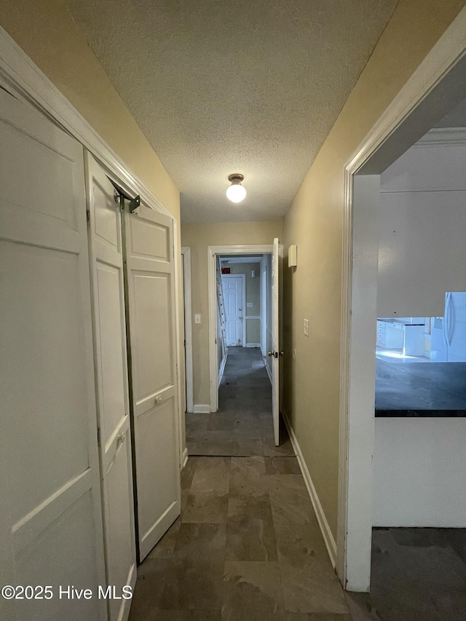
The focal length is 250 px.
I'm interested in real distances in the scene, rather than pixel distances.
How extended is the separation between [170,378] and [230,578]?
1084mm

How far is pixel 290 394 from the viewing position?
2.73 meters

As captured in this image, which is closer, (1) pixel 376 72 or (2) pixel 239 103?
(1) pixel 376 72

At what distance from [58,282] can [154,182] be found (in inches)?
45.1

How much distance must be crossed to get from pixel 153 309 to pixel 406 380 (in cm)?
178

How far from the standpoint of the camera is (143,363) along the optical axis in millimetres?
1352

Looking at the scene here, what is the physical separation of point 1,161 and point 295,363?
91.7 inches

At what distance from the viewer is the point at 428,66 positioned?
0.65m

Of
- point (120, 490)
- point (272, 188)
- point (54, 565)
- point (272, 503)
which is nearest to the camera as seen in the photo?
point (54, 565)

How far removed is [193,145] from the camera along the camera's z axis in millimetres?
1501

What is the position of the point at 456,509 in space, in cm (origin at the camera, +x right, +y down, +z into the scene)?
(139, 124, 153)

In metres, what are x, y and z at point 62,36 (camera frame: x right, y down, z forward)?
(-0.53, -0.85, 0.76)

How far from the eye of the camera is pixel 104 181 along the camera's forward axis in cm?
100

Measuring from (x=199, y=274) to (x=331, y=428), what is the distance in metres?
2.25

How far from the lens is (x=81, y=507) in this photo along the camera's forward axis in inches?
32.1

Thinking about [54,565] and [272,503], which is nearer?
[54,565]

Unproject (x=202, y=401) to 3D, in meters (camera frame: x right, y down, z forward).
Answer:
(-0.39, 1.18, 3.18)

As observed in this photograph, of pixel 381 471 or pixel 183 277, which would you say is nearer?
pixel 381 471

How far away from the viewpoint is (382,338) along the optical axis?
17.5 feet

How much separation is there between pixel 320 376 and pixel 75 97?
5.79ft

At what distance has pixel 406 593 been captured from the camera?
121 cm

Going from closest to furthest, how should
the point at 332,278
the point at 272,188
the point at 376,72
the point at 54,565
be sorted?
the point at 54,565
the point at 376,72
the point at 332,278
the point at 272,188

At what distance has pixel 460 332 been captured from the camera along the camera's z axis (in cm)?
304
